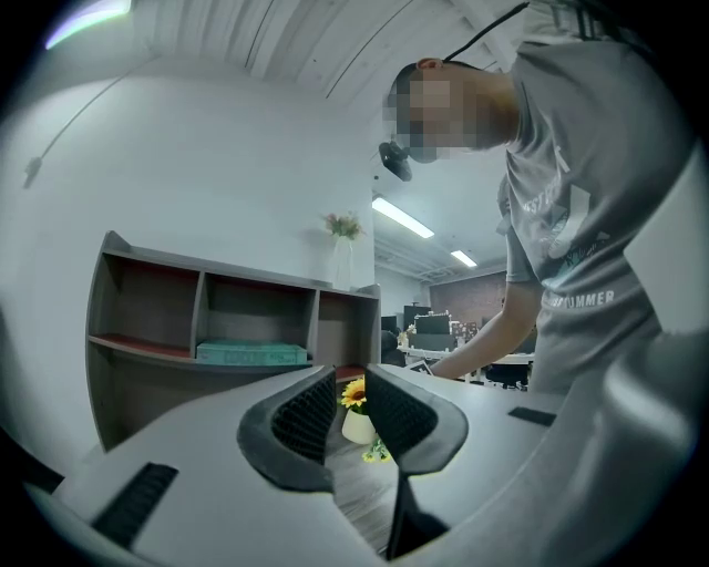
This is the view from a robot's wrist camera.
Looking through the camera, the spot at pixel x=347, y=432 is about 15 inches away.
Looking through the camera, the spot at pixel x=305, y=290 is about 19 inches away.
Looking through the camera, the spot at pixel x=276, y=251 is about 21 inches away.
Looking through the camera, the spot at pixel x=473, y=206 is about 63 inches away.
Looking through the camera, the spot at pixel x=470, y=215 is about 69 inches away.
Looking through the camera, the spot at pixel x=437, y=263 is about 120 inches away.
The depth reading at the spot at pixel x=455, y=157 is 43 inches.
